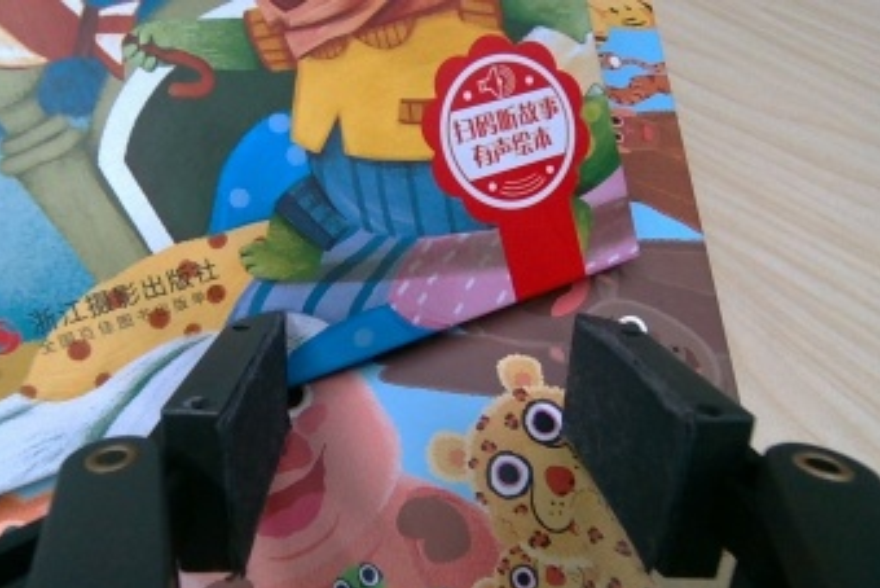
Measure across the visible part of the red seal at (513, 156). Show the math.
Actual span ~ 5.2 cm
Opposite edges: (482, 40), (549, 288)
Span in the image = sqrt((549 - 482)**2 + (288 - 40)**2) = 257 px
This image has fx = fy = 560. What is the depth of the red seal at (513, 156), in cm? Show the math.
Distance = focal length * actual span / span in the image = 560 * 5.2 / 257 = 11.3 cm
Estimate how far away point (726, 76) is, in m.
0.22
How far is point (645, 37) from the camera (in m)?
0.18
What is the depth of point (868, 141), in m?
0.20
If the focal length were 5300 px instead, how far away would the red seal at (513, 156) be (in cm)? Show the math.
Distance = focal length * actual span / span in the image = 5300 * 5.2 / 257 = 107.2 cm
